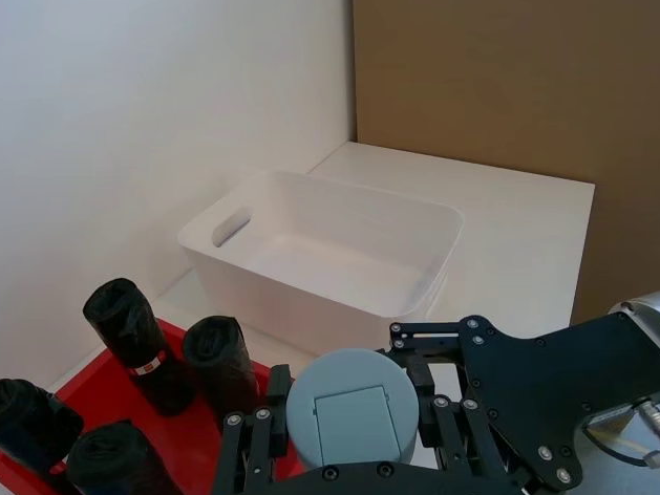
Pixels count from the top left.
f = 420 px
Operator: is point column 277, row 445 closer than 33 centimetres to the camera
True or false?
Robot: True.
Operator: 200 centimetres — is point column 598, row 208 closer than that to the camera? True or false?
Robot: True.
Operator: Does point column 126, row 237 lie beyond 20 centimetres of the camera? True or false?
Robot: True.
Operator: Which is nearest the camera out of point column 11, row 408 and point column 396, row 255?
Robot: Point column 11, row 408 is the nearer one.
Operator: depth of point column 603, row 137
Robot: Somewhere near 64.0 centimetres.
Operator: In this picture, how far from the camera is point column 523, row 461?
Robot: Approximately 16.3 centimetres.
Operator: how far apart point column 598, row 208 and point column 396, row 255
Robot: Around 41.2 centimetres, point to point.
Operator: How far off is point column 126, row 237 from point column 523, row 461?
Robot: Straight line: 47.6 centimetres.
